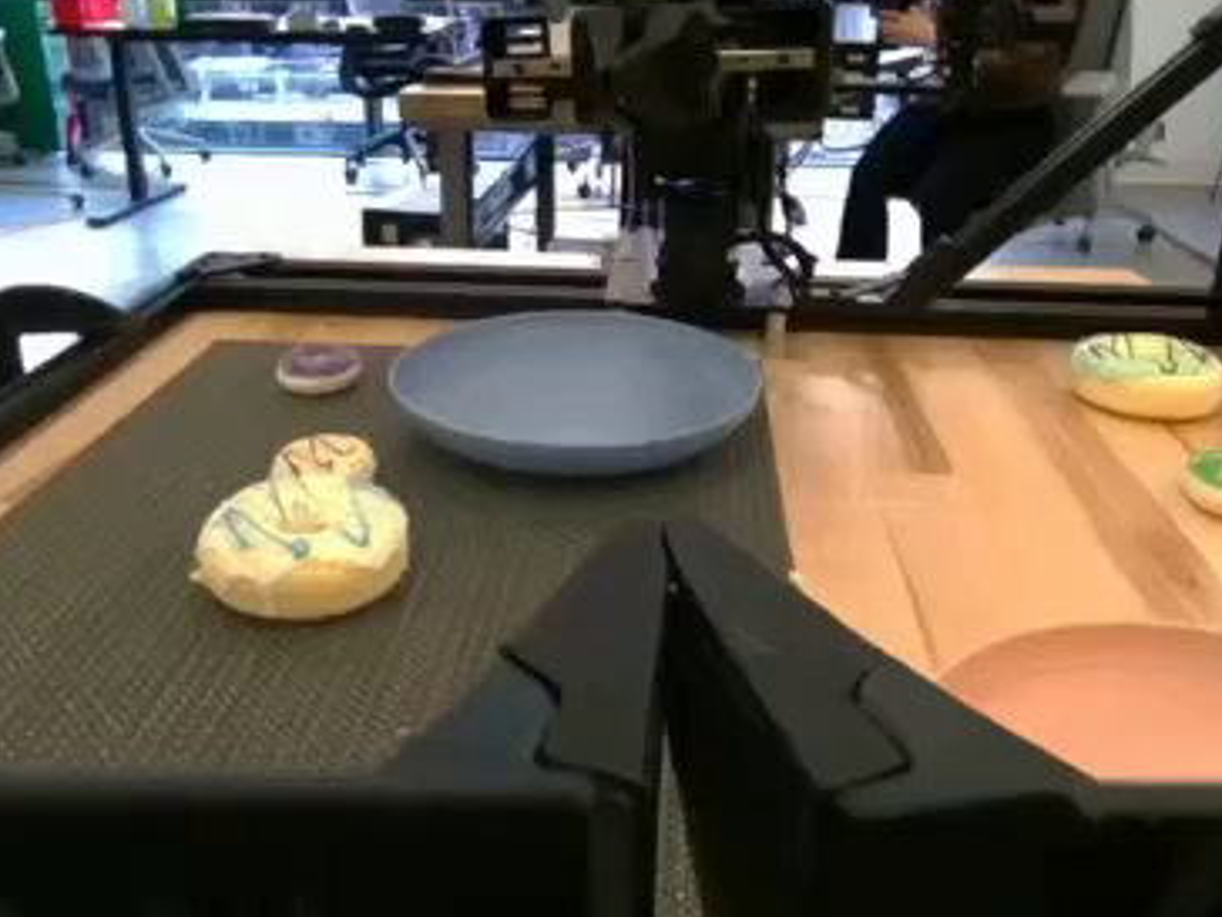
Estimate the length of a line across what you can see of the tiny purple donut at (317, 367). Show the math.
True span ≈ 5.1 cm
Edges: (276, 371), (360, 371)
Span in the image = 360 - 276 = 84 px
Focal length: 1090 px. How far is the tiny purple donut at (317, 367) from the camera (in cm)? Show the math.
Distance = focal length · true span / span in the image = 1090 · 5.1 / 84 = 66.2 cm
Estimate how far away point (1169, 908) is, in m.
0.036
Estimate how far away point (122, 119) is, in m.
4.714
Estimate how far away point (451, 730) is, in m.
0.065
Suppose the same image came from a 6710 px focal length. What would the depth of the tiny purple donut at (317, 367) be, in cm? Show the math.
Distance = focal length · true span / span in the image = 6710 · 5.1 / 84 = 407.4 cm
